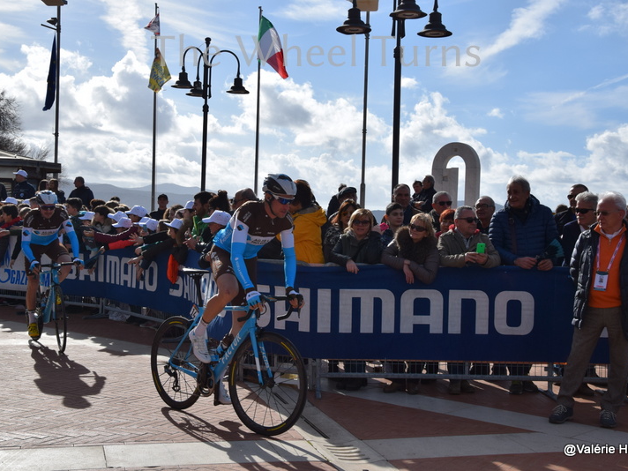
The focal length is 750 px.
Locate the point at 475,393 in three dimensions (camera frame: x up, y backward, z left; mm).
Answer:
(-1697, -8045, -1734)

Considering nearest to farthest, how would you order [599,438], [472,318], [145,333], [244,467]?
1. [244,467]
2. [599,438]
3. [472,318]
4. [145,333]

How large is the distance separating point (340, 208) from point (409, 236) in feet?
4.18

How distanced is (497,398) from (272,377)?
9.44ft

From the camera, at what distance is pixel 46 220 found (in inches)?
422

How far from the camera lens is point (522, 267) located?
25.5 ft

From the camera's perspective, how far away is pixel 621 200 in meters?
6.77

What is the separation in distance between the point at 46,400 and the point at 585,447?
4883 millimetres

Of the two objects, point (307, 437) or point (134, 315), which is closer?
point (307, 437)

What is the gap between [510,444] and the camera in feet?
20.1

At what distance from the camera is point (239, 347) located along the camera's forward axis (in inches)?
251

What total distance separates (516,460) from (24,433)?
387 cm

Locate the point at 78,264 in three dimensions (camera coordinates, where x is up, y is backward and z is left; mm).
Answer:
(-376, -9908, 3096)

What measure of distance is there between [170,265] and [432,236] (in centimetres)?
438

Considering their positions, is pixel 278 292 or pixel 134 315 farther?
pixel 134 315

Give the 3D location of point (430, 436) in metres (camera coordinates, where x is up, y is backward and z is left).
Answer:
(-1.68, -6.29, -0.98)

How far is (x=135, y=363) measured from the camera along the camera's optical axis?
9313mm

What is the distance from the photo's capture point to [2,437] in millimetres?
5932

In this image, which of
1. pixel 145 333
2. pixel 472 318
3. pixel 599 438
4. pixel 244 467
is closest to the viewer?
pixel 244 467

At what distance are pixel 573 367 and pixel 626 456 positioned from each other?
1.19 m

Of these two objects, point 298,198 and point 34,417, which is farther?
point 298,198

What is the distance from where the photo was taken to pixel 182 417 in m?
6.76

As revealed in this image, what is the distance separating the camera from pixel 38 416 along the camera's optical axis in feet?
21.6
